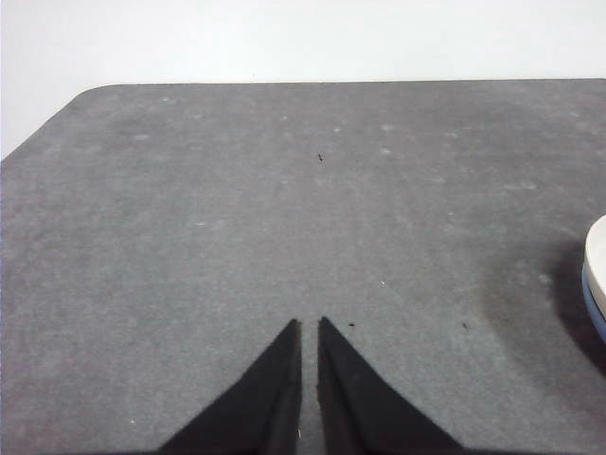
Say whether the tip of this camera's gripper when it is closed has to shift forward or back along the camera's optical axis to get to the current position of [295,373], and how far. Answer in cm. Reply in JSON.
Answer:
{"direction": "back", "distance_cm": 2.0}

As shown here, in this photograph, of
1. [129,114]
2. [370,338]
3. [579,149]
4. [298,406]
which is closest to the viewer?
[298,406]

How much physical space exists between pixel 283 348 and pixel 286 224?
27.3 cm

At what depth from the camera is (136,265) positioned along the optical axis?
326 mm

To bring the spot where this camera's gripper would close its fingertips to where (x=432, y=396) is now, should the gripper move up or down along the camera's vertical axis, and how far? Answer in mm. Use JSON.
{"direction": "down", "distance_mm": 62}

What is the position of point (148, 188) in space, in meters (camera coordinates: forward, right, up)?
(0.425, -0.160, 0.039)

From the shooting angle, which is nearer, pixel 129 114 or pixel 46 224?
pixel 46 224

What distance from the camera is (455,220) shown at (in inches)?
14.83

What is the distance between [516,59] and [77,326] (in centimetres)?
75.1

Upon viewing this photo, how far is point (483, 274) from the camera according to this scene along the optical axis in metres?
0.317

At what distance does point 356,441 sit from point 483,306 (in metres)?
0.246

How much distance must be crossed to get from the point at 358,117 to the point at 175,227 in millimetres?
320

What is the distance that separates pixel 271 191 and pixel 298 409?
1.048 feet

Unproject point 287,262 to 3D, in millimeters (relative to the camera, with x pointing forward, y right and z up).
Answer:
(329, -17, -26)

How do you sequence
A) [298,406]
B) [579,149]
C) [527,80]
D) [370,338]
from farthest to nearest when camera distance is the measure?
1. [527,80]
2. [579,149]
3. [370,338]
4. [298,406]

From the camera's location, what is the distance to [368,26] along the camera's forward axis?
0.676 meters

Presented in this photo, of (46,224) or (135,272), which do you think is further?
(46,224)

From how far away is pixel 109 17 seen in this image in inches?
25.39

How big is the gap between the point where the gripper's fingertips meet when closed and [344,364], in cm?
3.0

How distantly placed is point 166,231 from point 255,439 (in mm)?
316

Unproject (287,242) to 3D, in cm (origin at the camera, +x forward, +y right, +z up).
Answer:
(35.2, -1.9, -1.2)

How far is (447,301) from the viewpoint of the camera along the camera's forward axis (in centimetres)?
29.4

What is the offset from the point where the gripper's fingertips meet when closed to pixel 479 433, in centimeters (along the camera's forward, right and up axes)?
(9.5, 8.4, -7.4)

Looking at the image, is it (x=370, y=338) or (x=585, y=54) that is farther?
(x=585, y=54)

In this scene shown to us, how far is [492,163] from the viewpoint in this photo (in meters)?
0.470

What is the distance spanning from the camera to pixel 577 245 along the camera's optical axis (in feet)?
1.144

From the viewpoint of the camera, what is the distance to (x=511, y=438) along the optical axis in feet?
0.707
